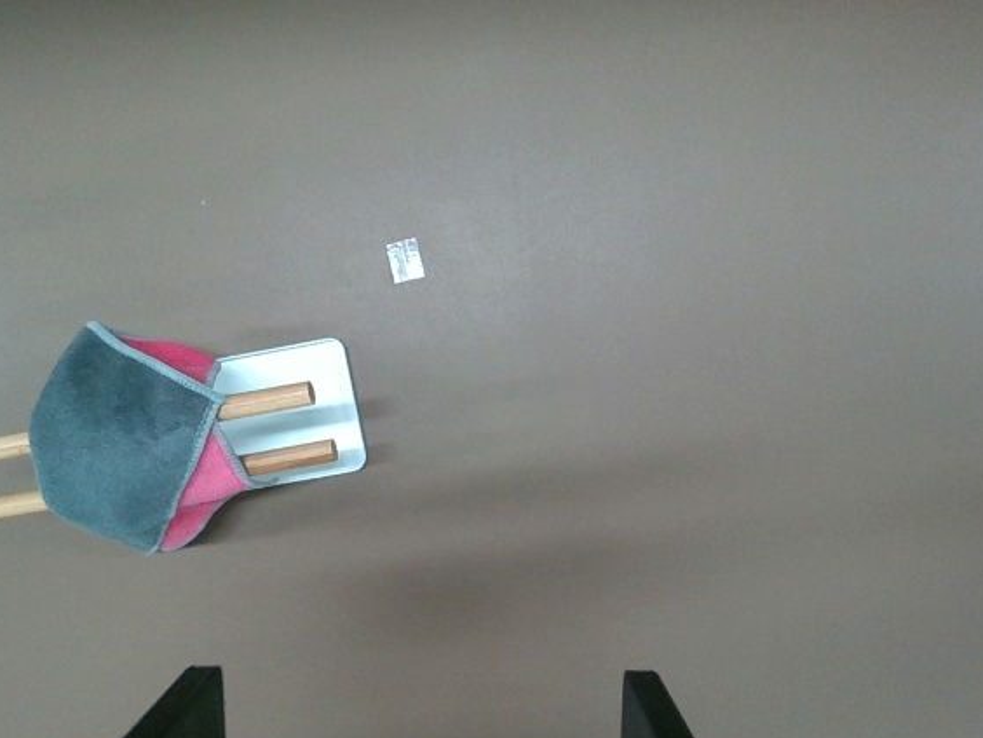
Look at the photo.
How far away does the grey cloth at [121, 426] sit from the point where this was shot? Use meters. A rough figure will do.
I'd say 0.41 meters.
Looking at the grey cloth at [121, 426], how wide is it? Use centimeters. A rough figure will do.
Around 10 centimeters across.
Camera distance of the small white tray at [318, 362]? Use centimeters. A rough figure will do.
I'd estimate 53 centimeters.
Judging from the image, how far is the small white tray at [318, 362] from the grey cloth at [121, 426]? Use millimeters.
Best guess: 159 millimeters.
